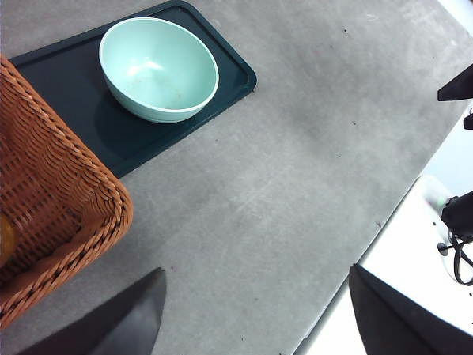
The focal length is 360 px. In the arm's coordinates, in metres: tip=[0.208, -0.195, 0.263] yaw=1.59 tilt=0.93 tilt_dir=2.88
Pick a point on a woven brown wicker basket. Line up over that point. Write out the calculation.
Woven brown wicker basket: pixel (55, 205)
Where the gripper would land: (168, 351)
Error right in the picture ≈ -0.117 m
Error up in the picture ≈ 0.115 m
Picture right, in the arm's axes = (cos(yaw), sin(yaw)) = (cos(1.59), sin(1.59)) = (-0.019, 1.000)
Picture up, in the arm's axes = (-sin(yaw), cos(yaw)) = (-1.000, -0.019)
Move = error right × picture right + error up × picture up = -0.117 × (-0.019, 1.000) + 0.115 × (-1.000, -0.019) = (-0.113, -0.119) m
Target = tip + move = (0.208, -0.195) + (-0.113, -0.119) = (0.095, -0.314) m
Length of the move = √((-0.113)² + (-0.119)²) = 0.164 m
Lined up before the move (within 0.02 m)? 0.164 ≥ 0.02, so no
